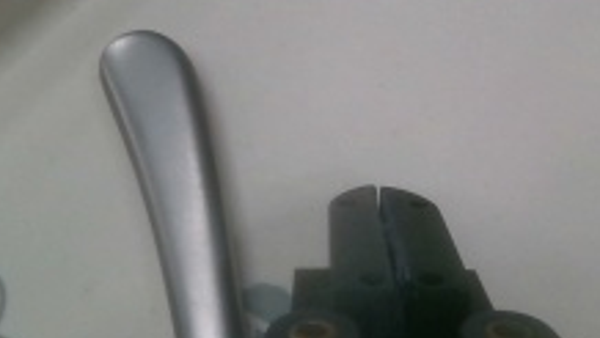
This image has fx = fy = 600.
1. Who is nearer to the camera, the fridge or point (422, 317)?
not in frame
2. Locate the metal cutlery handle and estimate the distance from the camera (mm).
(180, 212), 117 millimetres
